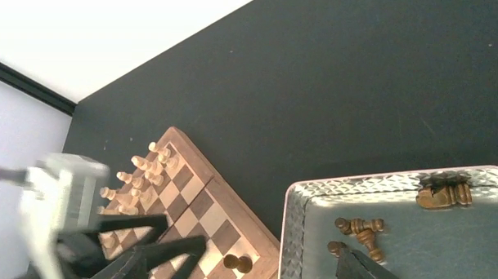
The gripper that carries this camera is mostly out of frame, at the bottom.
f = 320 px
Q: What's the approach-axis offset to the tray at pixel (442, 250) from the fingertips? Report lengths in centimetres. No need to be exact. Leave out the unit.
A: 13
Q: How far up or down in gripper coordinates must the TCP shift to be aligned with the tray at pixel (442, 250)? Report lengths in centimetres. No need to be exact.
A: 11 down
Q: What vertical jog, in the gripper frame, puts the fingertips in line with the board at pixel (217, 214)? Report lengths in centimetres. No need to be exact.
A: 15 down
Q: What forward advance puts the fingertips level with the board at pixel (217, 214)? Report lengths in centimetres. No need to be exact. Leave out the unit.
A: 24
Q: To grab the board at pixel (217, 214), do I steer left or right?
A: left
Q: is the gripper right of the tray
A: no
